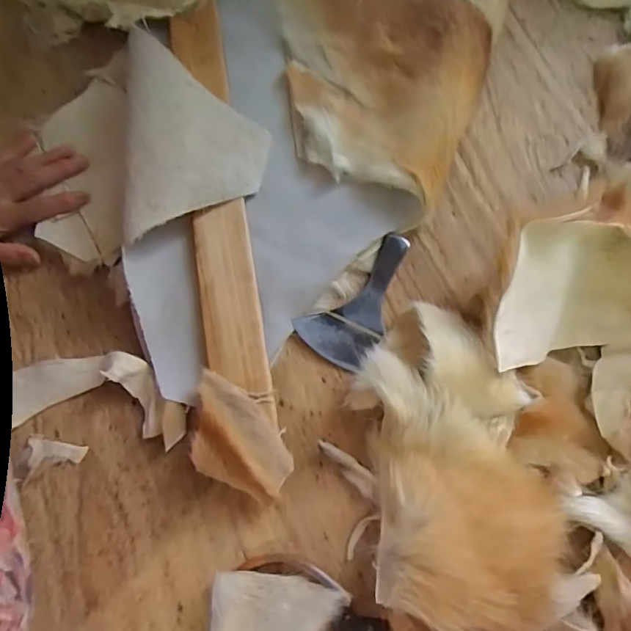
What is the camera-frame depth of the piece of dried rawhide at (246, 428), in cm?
40.2
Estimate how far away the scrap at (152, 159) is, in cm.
47.2
